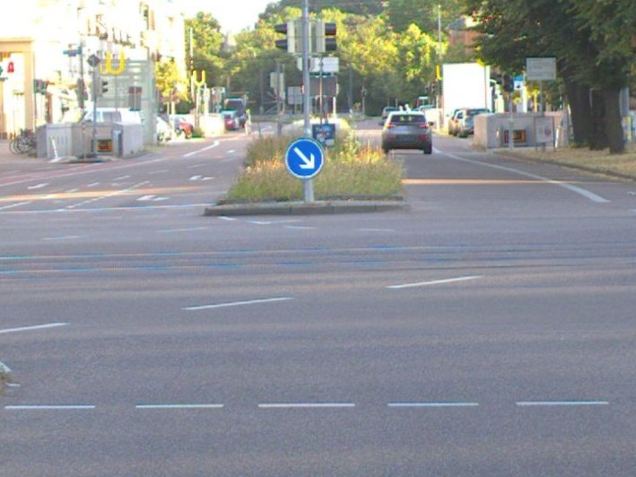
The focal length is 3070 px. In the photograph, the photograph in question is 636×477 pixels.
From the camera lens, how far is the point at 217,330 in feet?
73.7

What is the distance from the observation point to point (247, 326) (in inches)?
894

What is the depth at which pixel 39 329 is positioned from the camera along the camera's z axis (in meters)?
22.8

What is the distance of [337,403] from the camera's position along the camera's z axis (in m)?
17.2

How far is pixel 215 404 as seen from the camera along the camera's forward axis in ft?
56.1

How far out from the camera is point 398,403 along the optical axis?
17112mm

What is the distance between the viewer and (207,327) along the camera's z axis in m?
22.7

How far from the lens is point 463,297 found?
2546 cm

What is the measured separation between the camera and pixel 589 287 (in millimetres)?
26689
